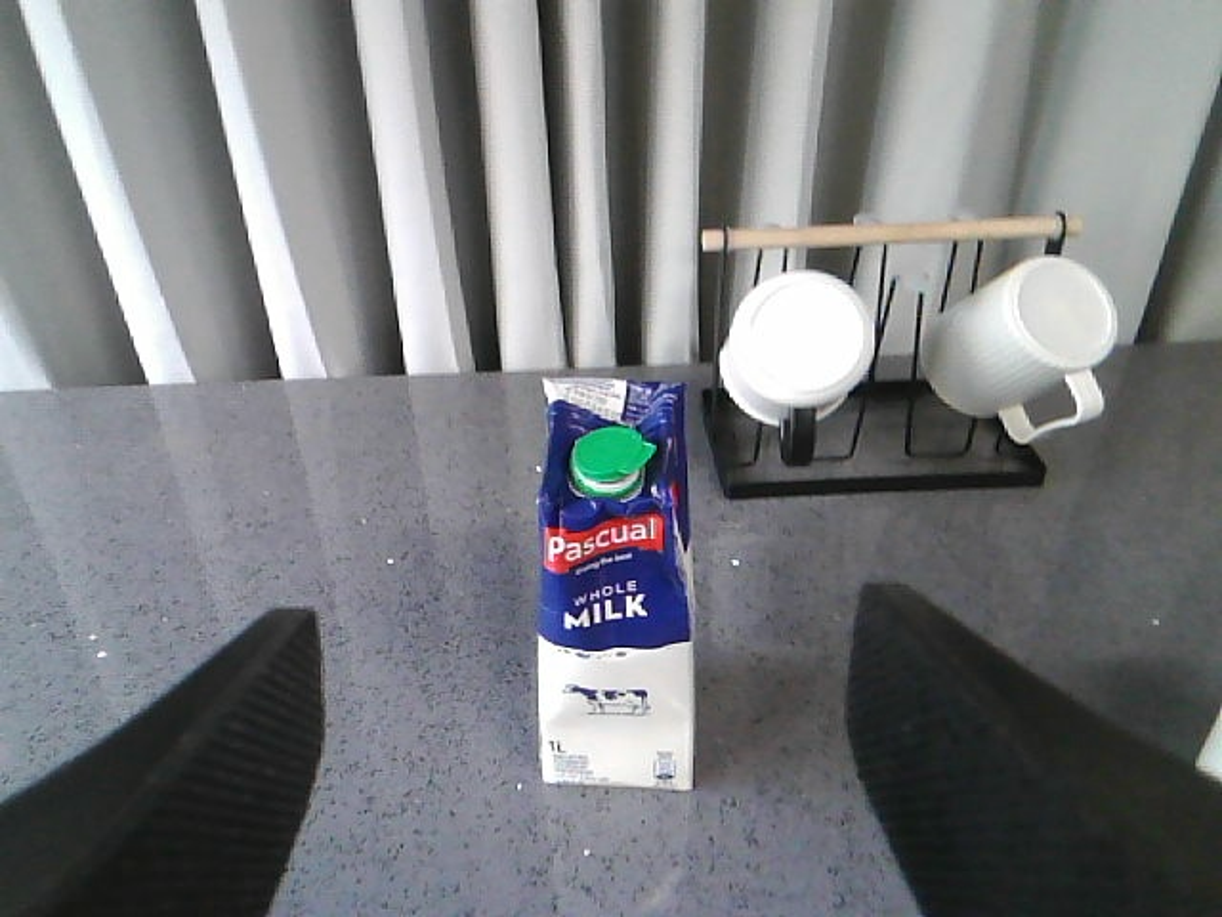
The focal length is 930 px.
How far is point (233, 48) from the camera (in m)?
0.66
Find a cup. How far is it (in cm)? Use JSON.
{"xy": [1033, 333], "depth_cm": 57.4}
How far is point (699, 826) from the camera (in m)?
0.46
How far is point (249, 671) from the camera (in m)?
0.09
